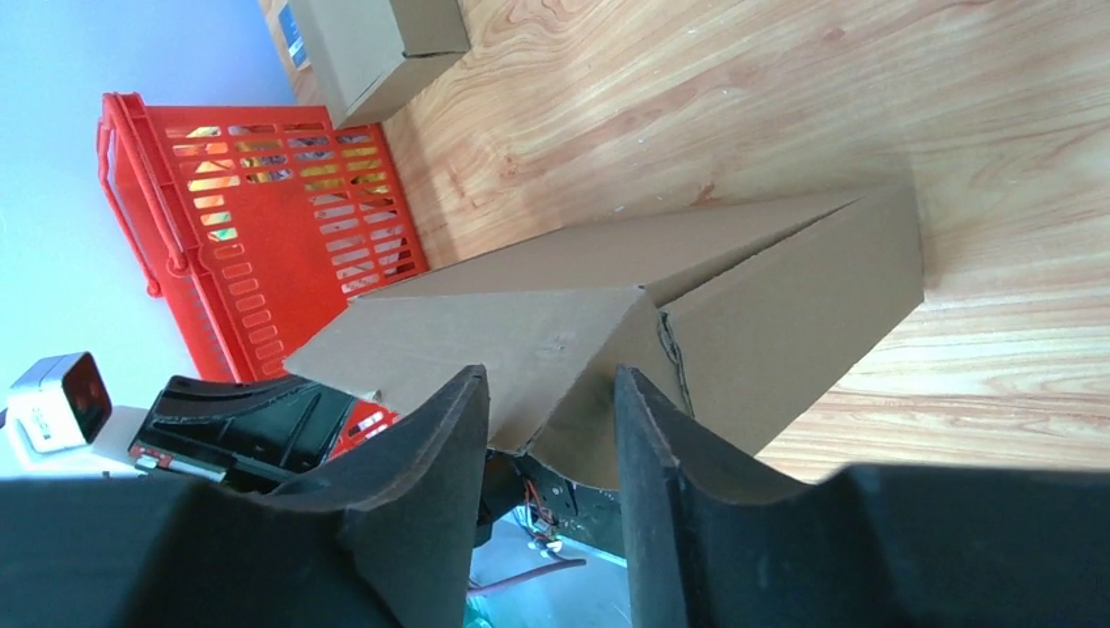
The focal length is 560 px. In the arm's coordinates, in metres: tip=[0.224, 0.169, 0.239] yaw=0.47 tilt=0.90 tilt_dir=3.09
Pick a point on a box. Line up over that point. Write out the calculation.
Box: at (741, 297)
Spot straight below the gripper: (545, 369)
Gap right in the image ≈ 0.017 m
Gap up in the image ≈ 0.005 m
Image right, in the arm's axes = (cos(yaw), sin(yaw)) = (cos(0.47), sin(0.47)) = (0.892, 0.453)
Image up, in the arm's axes = (-sin(yaw), cos(yaw)) = (-0.453, 0.892)
Move = gap right * image right + gap up * image up = 0.017 * (0.892, 0.453) + 0.005 * (-0.453, 0.892) = (0.013, 0.012) m
Goal = tip + move = (0.224, 0.169) + (0.013, 0.012) = (0.237, 0.181) m
Length of the move = sqrt(0.013^2 + 0.012^2) = 0.018 m
Lined up before moving (within 0.02 m)? 0.018 < 0.02, so yes
